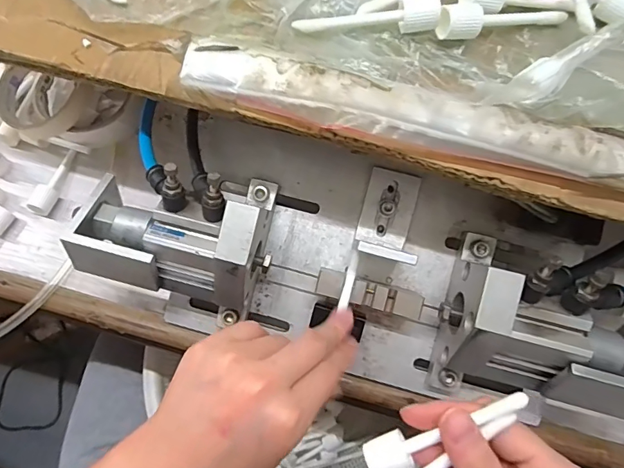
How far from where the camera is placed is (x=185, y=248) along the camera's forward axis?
0.882 feet

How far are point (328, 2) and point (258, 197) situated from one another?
132mm

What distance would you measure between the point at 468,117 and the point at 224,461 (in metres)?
0.208

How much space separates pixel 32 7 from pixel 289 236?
0.227 metres

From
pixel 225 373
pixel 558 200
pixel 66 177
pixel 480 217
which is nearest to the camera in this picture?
pixel 225 373

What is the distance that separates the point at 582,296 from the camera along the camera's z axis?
262 millimetres

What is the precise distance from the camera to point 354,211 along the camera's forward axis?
1.089 ft

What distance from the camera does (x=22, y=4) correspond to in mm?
276

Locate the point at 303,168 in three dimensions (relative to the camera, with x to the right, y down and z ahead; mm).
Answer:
(-7, -48, 330)

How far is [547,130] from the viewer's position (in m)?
0.233

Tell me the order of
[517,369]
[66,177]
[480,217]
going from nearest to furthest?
[517,369] → [480,217] → [66,177]

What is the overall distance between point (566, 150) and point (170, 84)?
214 mm

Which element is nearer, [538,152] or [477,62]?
[538,152]

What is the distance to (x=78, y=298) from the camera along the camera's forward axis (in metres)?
0.348

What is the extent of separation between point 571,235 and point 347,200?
0.147 meters

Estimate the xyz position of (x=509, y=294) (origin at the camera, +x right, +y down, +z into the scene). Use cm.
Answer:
(11.0, 3.4, 26.0)

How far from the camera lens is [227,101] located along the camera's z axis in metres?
0.246

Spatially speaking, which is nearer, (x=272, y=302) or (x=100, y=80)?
(x=100, y=80)

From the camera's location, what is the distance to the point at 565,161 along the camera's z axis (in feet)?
0.759

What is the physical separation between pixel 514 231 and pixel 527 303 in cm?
7.3

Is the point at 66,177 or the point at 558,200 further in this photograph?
the point at 66,177

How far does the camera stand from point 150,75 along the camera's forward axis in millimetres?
255

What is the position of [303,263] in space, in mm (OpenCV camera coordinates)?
(-7, 22, 333)
